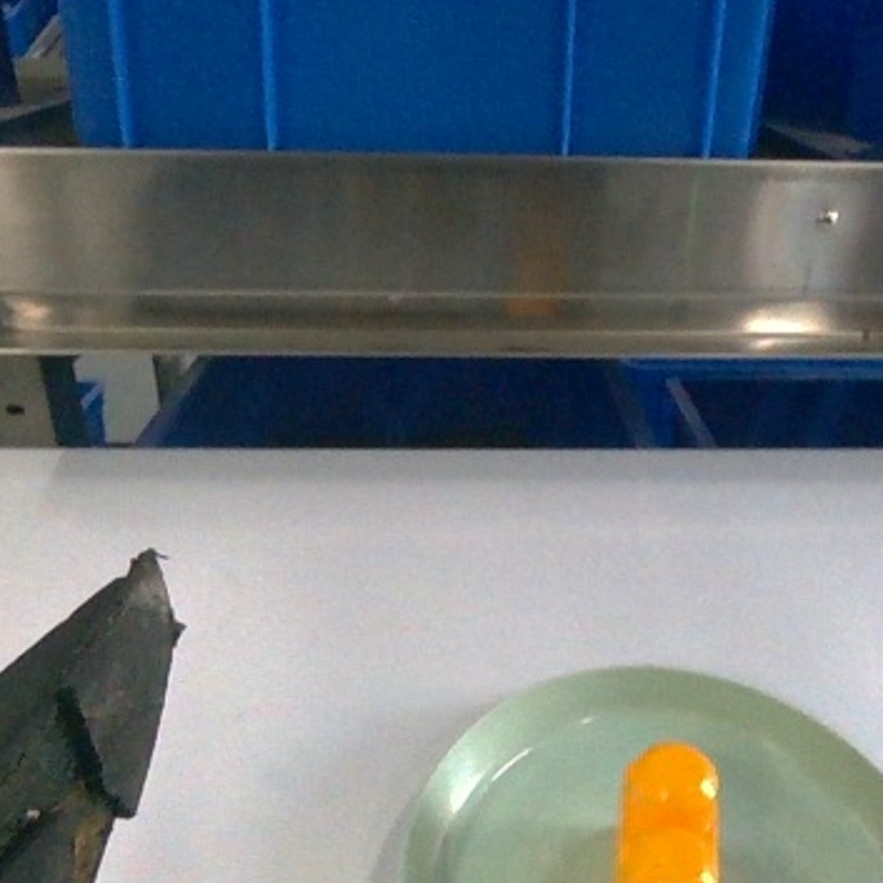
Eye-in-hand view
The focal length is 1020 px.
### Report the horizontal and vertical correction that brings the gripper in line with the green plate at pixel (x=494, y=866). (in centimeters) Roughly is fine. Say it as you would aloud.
left by one centimetre / down by twenty-five centimetres

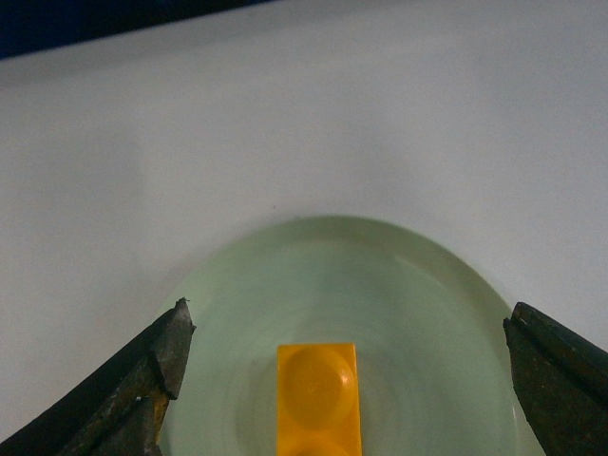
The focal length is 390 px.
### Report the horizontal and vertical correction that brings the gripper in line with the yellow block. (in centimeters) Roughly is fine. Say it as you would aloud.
left by one centimetre / down by five centimetres

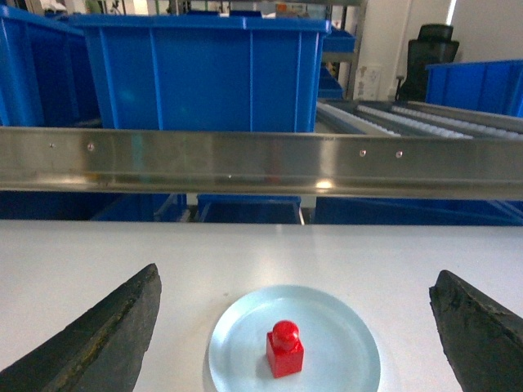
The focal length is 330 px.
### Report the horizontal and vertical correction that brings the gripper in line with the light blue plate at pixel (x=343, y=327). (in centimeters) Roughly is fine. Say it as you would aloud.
right by eight centimetres / down by twenty-six centimetres

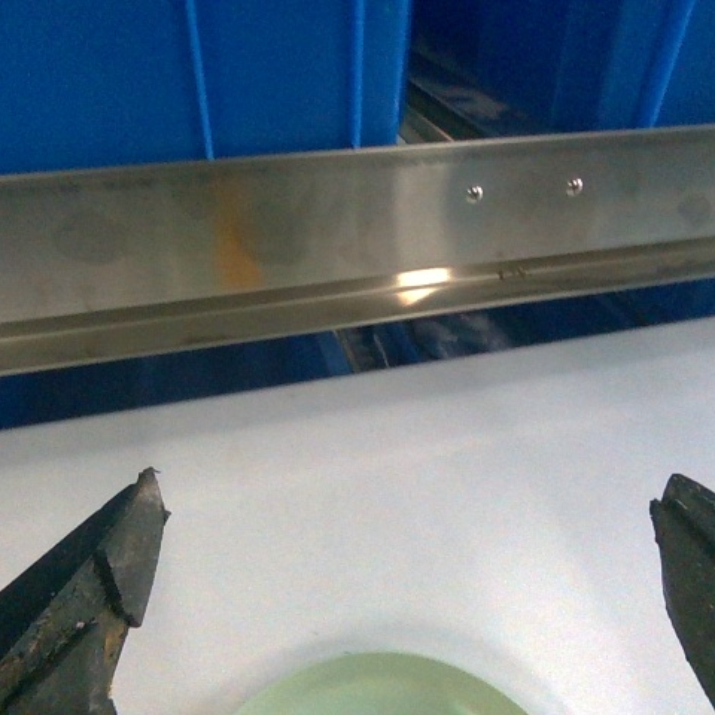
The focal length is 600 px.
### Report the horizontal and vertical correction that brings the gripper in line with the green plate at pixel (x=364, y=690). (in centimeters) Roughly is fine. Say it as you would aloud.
left by zero centimetres / down by twenty centimetres

